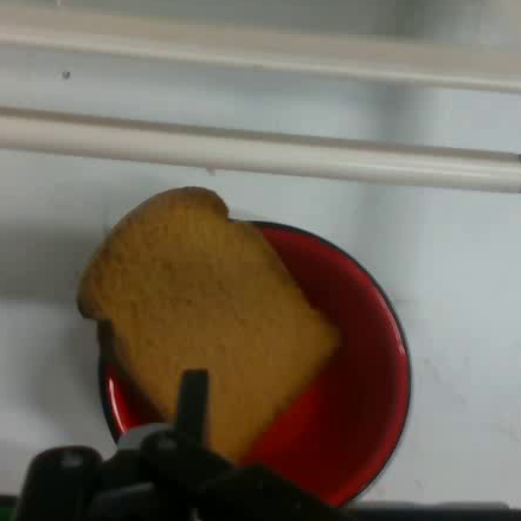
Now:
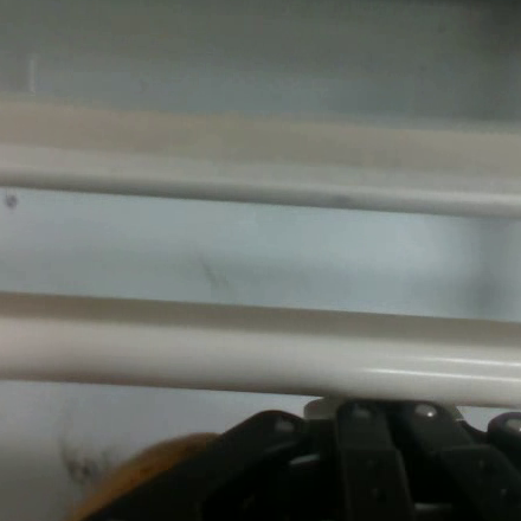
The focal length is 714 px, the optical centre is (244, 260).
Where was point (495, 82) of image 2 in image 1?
[404, 7]
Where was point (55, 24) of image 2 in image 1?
out of view
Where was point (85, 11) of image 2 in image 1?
out of view
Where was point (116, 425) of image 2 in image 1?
hidden
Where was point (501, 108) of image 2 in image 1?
[407, 25]
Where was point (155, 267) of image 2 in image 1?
[164, 122]
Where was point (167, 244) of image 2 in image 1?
[172, 108]
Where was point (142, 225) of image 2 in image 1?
[155, 94]
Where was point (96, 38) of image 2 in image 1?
out of view
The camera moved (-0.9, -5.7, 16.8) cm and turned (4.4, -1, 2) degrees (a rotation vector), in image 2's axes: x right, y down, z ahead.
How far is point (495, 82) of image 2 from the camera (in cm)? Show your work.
Match in image 1: (404, 7)
Lens distortion: small
With the camera's turn undone = (404, 7) rotated by (-4.4, 1, -2) degrees = (405, 61)
Disparity in x = 405 − 495 = -90 px
Pixels from centre = 405 − 244 = 161 px
Depth = (focal length × move right − pixels from centre × move ahead) ÷ disparity = (714 × (-0.9) − 161 × 16.8) ÷ (-90) = (-642.6 − 2704.8) ÷ (-90) = -3347.4 ÷ (-90) = 37.2 cm
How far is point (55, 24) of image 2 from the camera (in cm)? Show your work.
Match in image 1: out of view, so can't triangulate
Depth by eye ≈ 36.9 cm
